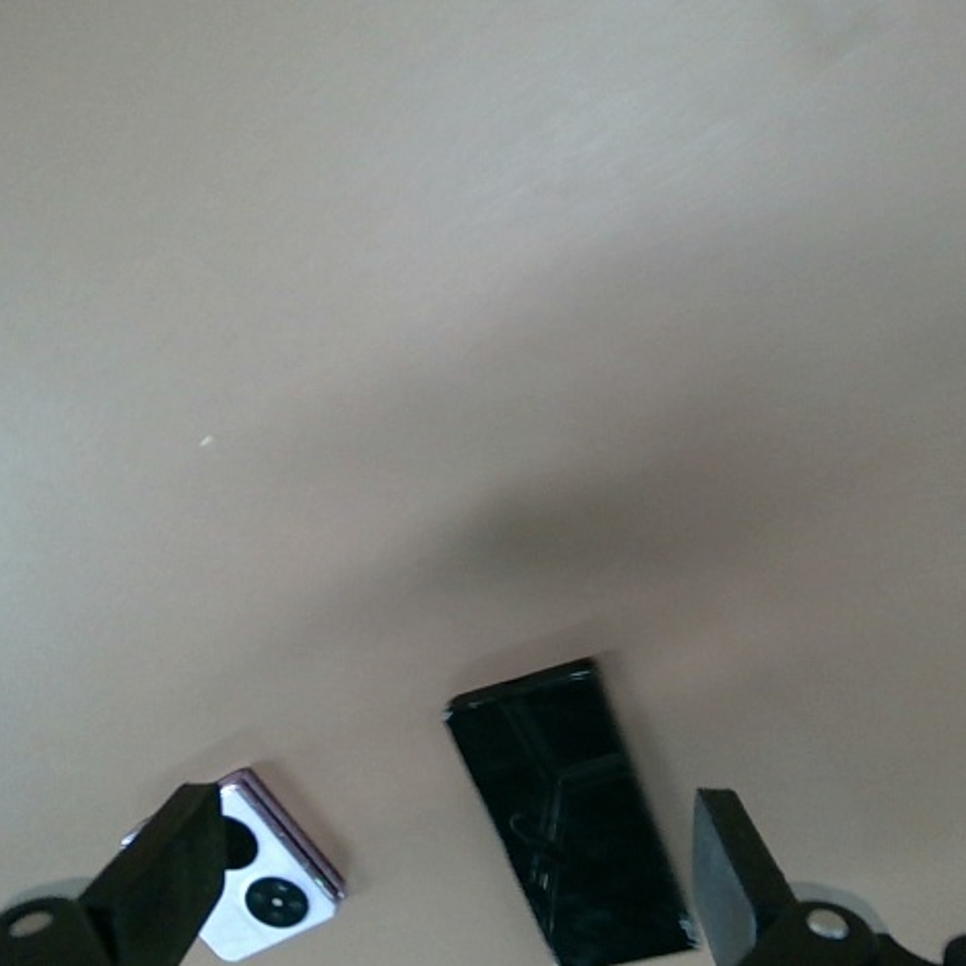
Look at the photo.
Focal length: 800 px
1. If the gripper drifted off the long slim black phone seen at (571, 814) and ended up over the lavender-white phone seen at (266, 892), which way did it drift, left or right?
left
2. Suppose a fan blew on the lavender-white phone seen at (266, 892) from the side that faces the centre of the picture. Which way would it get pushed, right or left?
left
